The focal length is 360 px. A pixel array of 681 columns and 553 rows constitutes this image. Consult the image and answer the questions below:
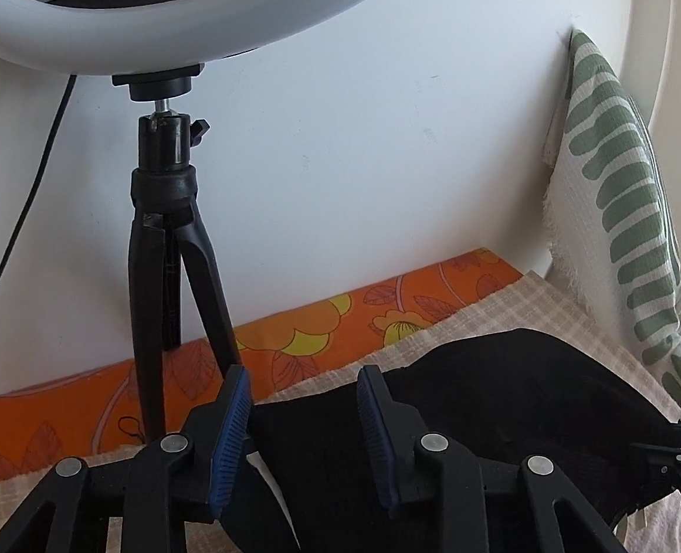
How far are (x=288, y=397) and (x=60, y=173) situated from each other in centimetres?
22.1

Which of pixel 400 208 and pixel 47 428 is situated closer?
pixel 47 428

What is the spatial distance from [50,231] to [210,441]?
0.181 metres

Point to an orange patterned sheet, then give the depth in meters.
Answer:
(341, 321), 0.356 meters

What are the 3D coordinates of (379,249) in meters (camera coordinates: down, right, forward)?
(-0.029, 0.042, 0.384)

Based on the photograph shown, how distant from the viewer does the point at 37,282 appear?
17.4cm

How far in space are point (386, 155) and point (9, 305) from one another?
1.073ft

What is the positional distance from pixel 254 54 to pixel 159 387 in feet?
0.681

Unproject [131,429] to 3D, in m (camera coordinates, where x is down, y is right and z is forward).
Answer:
(0.110, -0.146, 0.208)

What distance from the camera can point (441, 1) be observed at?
239 mm

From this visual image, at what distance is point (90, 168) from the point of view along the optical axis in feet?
0.540

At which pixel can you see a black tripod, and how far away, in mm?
(170,256), 159 mm

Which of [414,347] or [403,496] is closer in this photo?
[403,496]

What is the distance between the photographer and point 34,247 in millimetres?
162

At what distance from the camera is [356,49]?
0.749 feet

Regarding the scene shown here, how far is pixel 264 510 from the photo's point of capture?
0.140 metres

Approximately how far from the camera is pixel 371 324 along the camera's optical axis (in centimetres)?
36.2

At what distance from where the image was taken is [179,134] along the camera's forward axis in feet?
0.455

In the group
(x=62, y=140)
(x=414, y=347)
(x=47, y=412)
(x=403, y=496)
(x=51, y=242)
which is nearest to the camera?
(x=403, y=496)
